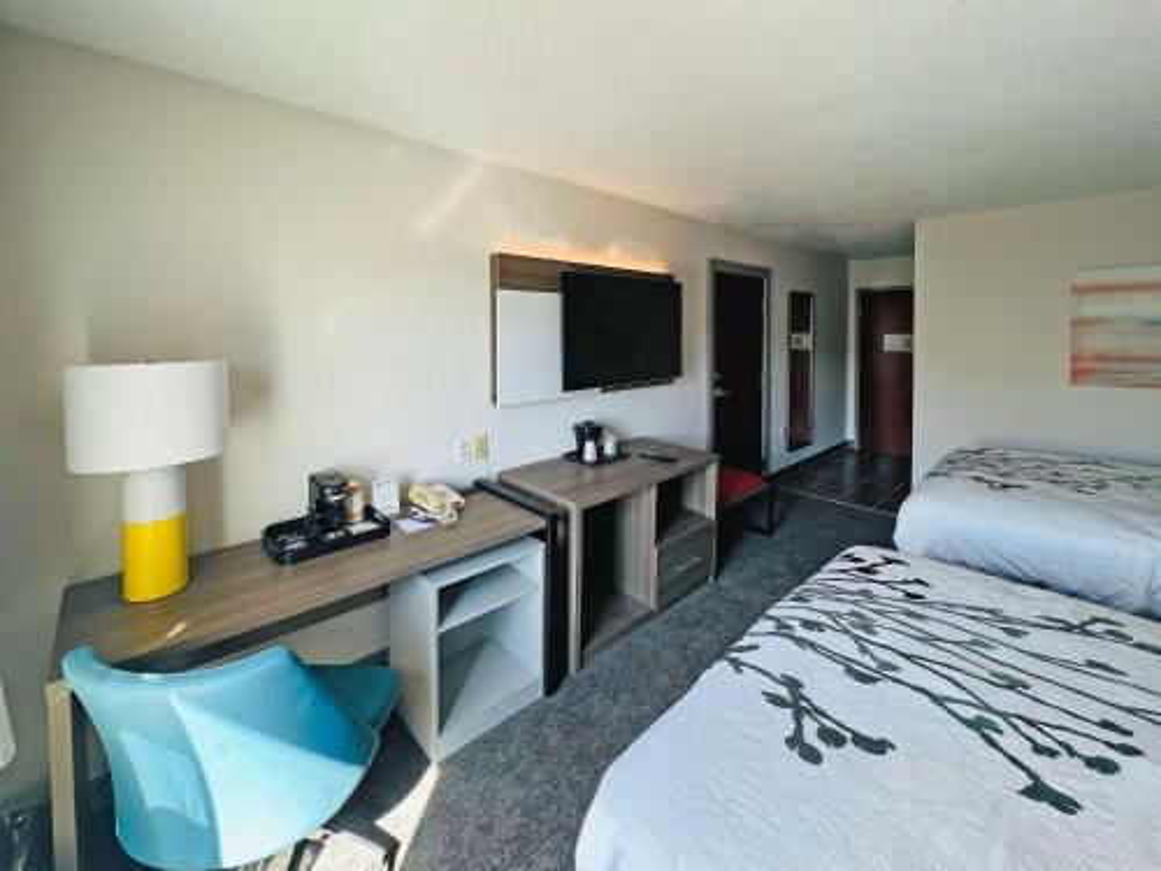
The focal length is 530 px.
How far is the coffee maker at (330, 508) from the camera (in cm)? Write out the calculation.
Edges: (328, 469), (326, 538)
Physical size parallel to the image plane ≈ 24.8 cm
Size in the image = √((328 − 326)² + (538 − 469)²) = 69 px
Distance from the camera = focal length × physical size ÷ size in the image = 530 × 24.8 ÷ 69 = 190.5 cm
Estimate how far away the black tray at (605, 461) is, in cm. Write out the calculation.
Edges: (562, 458), (630, 456)
Physical size parallel to the image plane ≈ 37.3 cm
Size in the image = √((630 − 562)² + (458 − 456)²) = 68 px
Distance from the camera = focal length × physical size ÷ size in the image = 530 × 37.3 ÷ 68 = 290.7 cm
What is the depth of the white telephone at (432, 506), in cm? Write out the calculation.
Edges: (407, 500), (465, 500)
Physical size parallel to the image plane ≈ 23.5 cm
Size in the image = 465 − 407 = 58 px
Distance from the camera = focal length × physical size ÷ size in the image = 530 × 23.5 ÷ 58 = 214.7 cm
